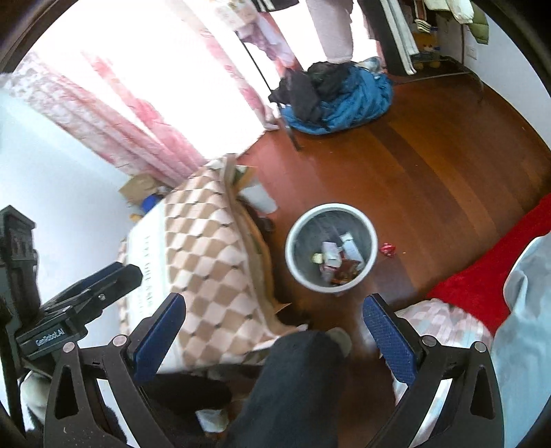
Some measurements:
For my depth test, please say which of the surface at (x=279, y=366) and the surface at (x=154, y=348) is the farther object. the surface at (x=279, y=366)
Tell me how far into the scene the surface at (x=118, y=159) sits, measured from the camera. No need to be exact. 1.07m
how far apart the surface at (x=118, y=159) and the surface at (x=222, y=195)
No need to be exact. 1.06m
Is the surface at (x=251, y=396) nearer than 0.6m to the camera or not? yes
